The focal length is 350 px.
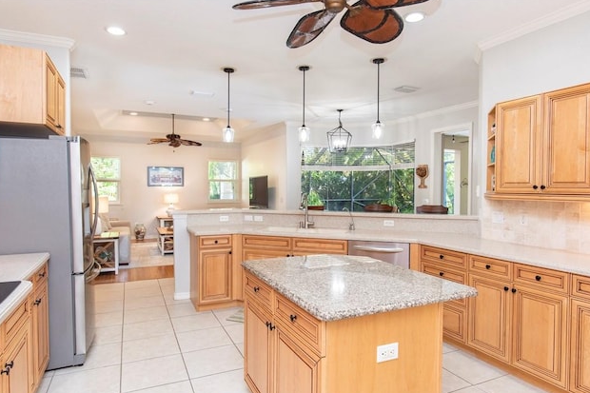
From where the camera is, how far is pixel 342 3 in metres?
1.82

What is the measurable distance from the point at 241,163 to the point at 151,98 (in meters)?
5.02

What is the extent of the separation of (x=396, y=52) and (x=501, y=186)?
1676 millimetres

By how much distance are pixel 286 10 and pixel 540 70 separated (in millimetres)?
2098

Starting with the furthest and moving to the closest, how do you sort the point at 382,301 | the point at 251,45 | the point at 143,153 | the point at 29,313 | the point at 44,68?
the point at 143,153, the point at 251,45, the point at 44,68, the point at 29,313, the point at 382,301

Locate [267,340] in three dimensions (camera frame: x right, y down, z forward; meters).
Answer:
(-0.15, 0.77, 1.87)

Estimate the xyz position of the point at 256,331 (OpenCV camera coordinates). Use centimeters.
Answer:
(-23, 80, 205)

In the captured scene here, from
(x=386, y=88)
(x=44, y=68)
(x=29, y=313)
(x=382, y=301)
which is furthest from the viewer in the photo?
(x=386, y=88)

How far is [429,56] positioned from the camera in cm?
365

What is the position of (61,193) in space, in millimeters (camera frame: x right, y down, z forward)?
(-1706, -20, 2551)

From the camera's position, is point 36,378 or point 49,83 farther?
point 49,83

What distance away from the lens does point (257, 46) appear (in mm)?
3409

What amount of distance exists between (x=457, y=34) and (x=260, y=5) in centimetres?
208

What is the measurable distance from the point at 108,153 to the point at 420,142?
7.62 m

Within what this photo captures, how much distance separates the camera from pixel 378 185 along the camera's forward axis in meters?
7.49

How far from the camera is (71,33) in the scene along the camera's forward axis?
3.08 meters

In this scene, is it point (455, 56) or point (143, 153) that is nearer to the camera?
point (455, 56)

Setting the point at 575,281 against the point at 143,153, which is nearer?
the point at 575,281

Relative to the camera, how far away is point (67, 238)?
2572 millimetres

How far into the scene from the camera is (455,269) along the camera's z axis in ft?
9.51

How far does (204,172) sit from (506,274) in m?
8.66

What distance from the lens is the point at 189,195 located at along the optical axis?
9.88 meters

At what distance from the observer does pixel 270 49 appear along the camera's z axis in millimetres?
3485
